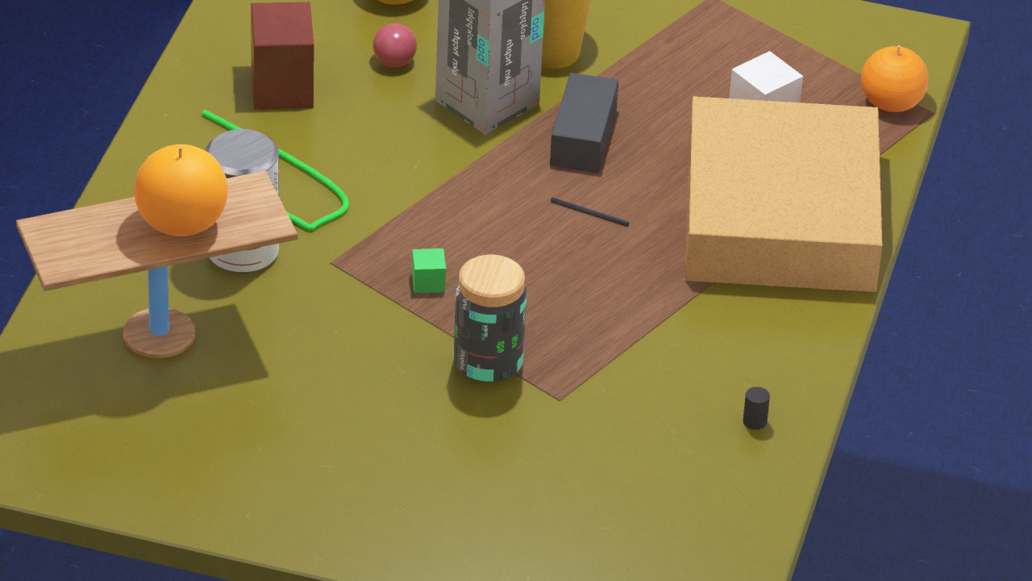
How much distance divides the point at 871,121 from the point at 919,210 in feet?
3.772

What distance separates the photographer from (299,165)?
12.755ft

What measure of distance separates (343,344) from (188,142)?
1.054 feet

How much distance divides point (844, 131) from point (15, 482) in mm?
863

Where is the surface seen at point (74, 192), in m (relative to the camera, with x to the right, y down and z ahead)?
(-0.532, -0.118, 4.986)

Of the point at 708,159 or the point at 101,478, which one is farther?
the point at 708,159

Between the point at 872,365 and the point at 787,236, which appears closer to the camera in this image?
the point at 787,236

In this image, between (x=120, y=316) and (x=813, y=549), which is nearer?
(x=120, y=316)

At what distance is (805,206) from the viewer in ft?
12.419

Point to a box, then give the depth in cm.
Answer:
[584,123], 389.7 cm

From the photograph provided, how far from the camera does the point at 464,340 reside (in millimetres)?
3645

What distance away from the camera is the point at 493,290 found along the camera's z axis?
3.607m

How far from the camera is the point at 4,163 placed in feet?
16.478

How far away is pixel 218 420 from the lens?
3.622m

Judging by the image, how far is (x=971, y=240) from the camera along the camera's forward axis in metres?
4.983

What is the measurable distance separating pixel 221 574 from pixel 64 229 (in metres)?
0.343

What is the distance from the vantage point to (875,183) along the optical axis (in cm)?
381.5

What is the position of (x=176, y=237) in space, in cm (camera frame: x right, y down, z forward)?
(-29.7, -4.6, 361.0)
